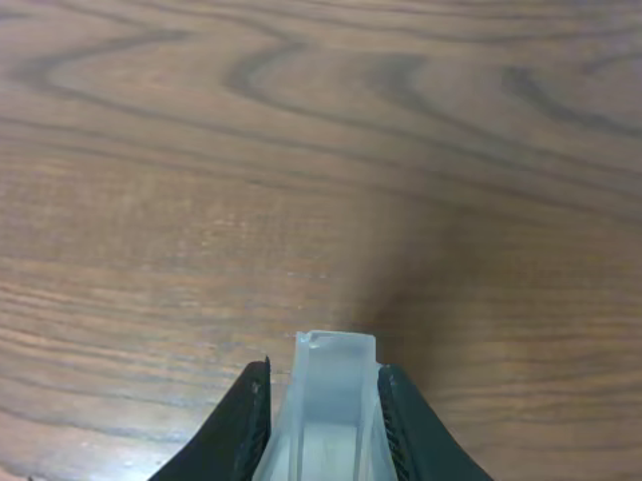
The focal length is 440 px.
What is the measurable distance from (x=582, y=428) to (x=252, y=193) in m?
0.211

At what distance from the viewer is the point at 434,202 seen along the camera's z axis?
9.53 inches

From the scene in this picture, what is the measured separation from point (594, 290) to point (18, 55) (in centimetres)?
37.3

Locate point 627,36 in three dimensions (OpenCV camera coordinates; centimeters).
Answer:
(18.7, -12.4, 25.8)

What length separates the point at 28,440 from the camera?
22.5 centimetres

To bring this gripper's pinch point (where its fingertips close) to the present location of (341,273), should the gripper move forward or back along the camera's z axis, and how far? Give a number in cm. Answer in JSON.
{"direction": "forward", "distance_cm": 14.1}

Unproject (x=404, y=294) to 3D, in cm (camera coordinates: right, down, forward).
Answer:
(4.5, 2.9, 23.1)

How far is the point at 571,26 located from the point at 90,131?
0.302 meters

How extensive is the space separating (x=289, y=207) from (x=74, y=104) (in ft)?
0.499

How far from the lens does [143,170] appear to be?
25.6 centimetres

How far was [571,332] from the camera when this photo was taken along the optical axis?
0.729ft

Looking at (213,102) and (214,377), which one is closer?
(214,377)

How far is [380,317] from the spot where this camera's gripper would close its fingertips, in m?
0.138

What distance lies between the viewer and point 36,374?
0.233 metres

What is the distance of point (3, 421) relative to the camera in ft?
0.748

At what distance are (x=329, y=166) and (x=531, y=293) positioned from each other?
0.426ft

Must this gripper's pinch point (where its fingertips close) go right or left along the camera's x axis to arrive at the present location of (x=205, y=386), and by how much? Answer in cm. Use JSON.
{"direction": "left", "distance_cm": 6.1}

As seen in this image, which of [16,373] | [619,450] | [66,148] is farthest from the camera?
[66,148]

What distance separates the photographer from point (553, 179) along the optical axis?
9.50 inches

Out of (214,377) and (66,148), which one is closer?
(214,377)

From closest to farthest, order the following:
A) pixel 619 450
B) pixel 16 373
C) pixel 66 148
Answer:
pixel 619 450 < pixel 16 373 < pixel 66 148

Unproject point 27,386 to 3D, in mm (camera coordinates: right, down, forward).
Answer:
(-156, 78, 231)

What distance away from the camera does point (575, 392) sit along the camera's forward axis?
0.216 meters

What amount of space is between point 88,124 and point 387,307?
20.9cm

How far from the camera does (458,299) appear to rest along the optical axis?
22.9 cm

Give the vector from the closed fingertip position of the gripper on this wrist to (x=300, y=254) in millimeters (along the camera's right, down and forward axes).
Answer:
(-12, -27, 144)
